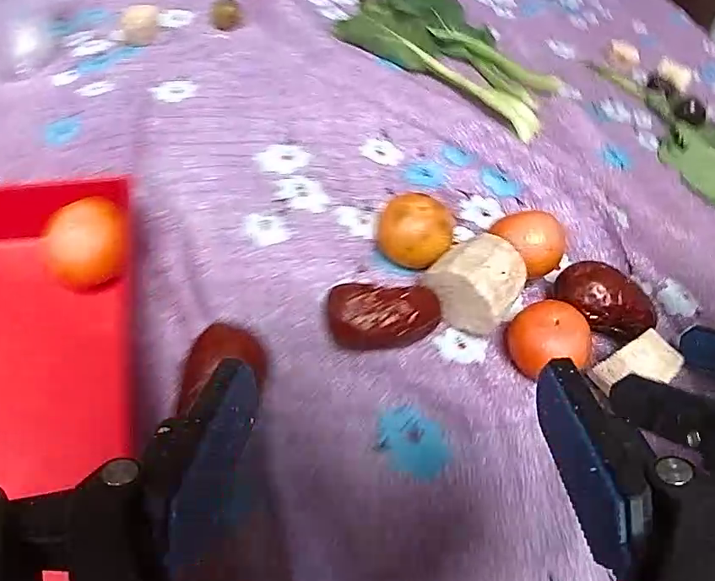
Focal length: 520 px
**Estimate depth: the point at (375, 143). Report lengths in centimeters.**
27.4 cm.

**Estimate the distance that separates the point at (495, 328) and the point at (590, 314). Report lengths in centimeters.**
4.1 cm.

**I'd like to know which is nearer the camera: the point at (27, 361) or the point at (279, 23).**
The point at (27, 361).

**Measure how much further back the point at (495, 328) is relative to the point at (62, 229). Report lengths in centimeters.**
3.7 cm.

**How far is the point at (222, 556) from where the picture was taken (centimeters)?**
15.0 cm.

